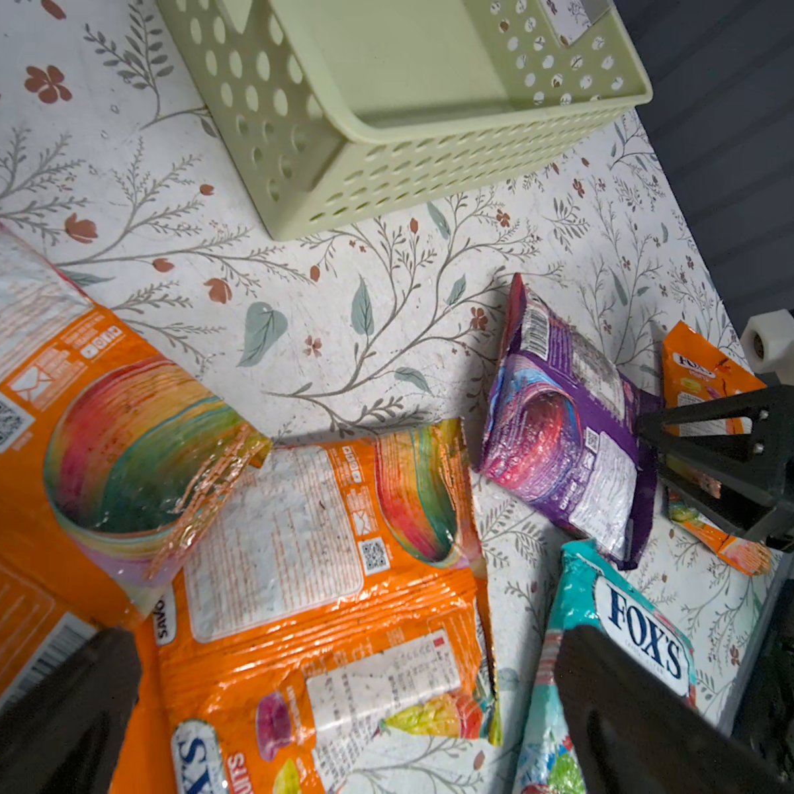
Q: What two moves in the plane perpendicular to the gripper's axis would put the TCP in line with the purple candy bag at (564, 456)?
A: 12.5cm right, 5.3cm down
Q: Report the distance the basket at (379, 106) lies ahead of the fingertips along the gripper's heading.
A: 25.9cm
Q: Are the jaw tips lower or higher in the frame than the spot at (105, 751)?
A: Higher
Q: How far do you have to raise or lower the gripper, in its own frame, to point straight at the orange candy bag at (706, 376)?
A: 7.3cm down
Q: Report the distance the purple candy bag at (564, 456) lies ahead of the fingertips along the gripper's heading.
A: 14.6cm
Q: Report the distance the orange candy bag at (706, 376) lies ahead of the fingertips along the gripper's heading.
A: 29.2cm
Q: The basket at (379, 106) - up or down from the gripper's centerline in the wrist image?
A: Up
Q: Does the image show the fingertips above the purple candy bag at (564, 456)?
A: No
